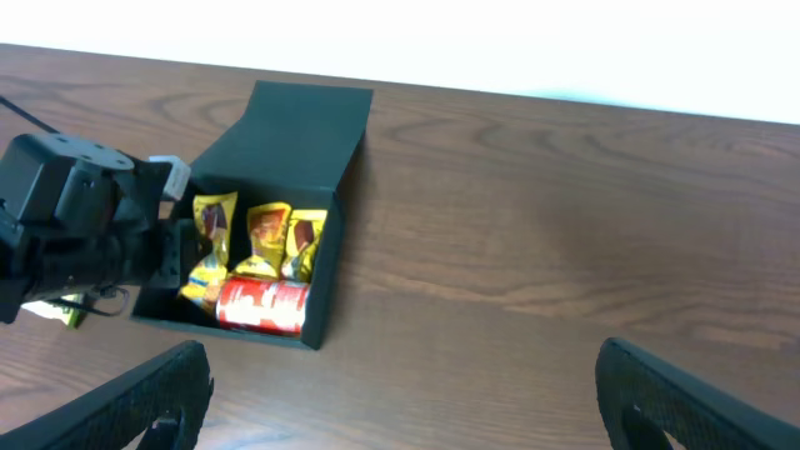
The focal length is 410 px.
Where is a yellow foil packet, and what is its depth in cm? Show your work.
Location: (268, 216)
Edges: (248, 235), (284, 243)
Span in the image = √((284 - 248)² + (243 - 235)²) = 37 px
Actual span ≈ 4.6 cm
Depth = focal length · actual span / span in the image = 410 · 4.6 / 37 = 51.0 cm
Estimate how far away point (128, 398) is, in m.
0.068
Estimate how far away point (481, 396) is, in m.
0.465
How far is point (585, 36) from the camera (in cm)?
54.6
